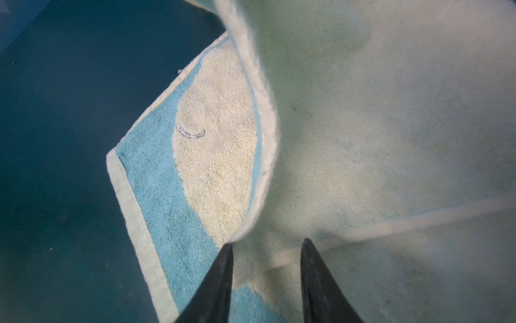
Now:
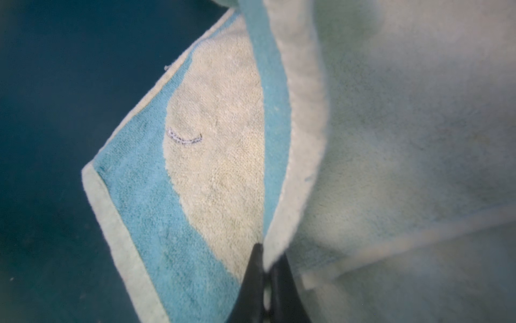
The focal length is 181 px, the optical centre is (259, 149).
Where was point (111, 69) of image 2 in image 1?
[133, 74]
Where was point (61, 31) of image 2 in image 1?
[92, 40]
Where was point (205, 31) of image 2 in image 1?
[214, 40]
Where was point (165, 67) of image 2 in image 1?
[179, 70]
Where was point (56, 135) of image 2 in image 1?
[87, 131]
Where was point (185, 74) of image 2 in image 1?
[195, 78]
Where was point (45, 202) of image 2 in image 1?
[78, 186]
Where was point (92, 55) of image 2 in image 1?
[117, 62]
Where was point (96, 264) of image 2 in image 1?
[118, 239]
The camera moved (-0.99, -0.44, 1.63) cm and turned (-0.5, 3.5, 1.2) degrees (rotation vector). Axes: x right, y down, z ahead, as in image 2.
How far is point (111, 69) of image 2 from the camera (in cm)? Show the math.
In image 1: (133, 74)
Lens distortion: small, but non-square pixels can throw off triangulation
Depth ≈ 17.8 cm
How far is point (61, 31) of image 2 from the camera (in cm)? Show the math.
In image 1: (92, 40)
Lens distortion: small, but non-square pixels can throw off triangulation
Depth ≈ 22.4 cm
